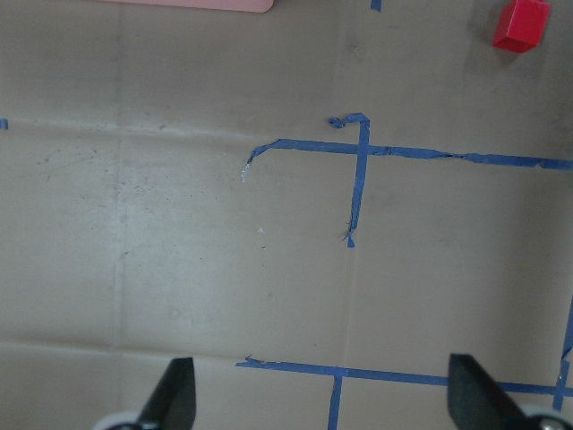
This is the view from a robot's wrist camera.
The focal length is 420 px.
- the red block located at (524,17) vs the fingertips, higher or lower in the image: Higher
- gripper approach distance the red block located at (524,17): 23 centimeters
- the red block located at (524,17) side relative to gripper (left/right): Right
